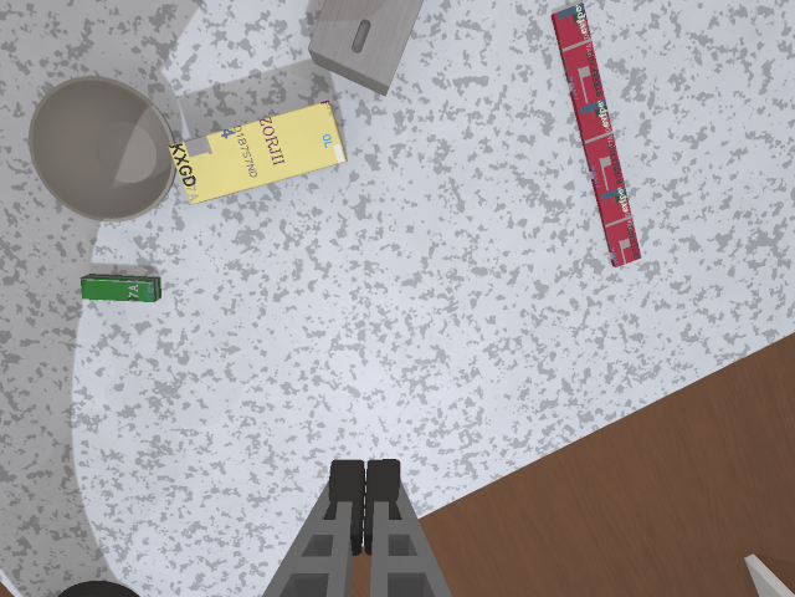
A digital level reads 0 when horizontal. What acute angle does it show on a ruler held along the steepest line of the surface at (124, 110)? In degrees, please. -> 44
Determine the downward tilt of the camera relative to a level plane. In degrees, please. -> 75
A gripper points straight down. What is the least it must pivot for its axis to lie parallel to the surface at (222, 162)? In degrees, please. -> 90
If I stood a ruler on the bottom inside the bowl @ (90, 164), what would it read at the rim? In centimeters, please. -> 3.4
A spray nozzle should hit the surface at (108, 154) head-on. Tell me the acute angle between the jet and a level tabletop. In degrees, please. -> 90
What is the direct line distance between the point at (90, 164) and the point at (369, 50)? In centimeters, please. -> 21.2
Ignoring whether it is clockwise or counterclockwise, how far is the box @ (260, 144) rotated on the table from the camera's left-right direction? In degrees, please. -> 15
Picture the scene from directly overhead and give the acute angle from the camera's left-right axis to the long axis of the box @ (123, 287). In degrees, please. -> 4
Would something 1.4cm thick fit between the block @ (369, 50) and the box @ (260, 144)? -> yes
